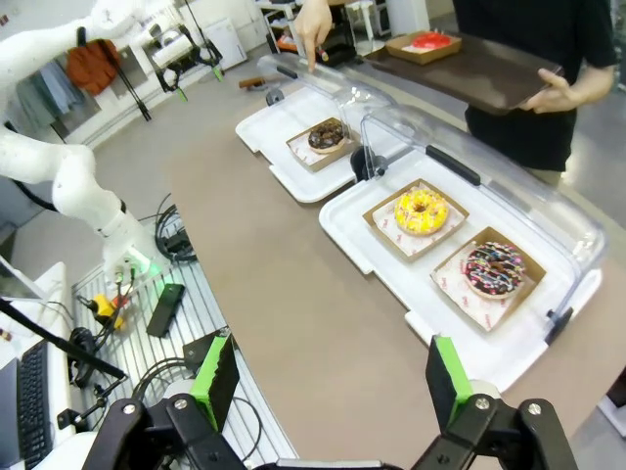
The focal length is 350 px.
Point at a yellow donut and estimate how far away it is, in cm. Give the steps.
Pixel: (421, 208)
Edges: (395, 211), (447, 211)
Size in the image = 447 - 395 = 52 px
Real size: about 9.2 cm
Distance = focal length * real size / size in the image = 350 * 9.2 / 52 = 61.9 cm
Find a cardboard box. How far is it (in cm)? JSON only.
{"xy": [314, 161], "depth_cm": 79.9}
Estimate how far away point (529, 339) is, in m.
0.425
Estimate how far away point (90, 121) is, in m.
3.357
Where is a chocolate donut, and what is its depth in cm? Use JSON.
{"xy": [494, 266], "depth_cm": 48.5}
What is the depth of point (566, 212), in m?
0.348
